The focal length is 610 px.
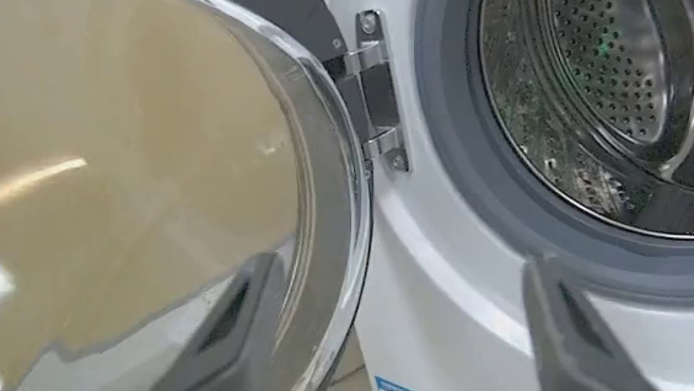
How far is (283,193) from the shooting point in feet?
1.57

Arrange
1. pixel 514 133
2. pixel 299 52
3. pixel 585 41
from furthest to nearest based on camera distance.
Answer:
pixel 585 41 > pixel 514 133 > pixel 299 52

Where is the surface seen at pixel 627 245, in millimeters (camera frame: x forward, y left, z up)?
(462, -224, -40)

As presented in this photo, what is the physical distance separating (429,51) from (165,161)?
0.22 metres

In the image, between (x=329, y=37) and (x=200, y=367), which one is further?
(x=329, y=37)

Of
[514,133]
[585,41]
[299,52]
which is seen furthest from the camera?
[585,41]

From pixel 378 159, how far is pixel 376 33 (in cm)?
11.3

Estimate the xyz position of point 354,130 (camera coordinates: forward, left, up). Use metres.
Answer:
(0.501, -0.007, 0.052)

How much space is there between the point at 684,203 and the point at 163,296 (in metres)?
0.63

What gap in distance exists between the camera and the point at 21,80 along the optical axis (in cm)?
37.8

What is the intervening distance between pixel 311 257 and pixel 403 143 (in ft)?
0.43

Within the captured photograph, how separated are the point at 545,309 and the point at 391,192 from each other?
1.565 ft

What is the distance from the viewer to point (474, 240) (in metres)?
0.53

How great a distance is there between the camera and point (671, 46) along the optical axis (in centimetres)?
70.3

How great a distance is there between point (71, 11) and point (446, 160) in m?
0.30

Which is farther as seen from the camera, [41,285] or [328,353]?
[328,353]

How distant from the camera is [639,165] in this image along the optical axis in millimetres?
779

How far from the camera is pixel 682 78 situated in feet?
2.32

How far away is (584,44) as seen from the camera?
78.6cm

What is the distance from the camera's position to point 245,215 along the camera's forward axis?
1.521 feet

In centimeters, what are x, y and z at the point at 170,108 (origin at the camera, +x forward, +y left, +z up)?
(42.4, 12.0, 5.8)

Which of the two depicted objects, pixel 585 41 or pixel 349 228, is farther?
pixel 585 41

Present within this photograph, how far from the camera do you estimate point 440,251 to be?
56.1cm
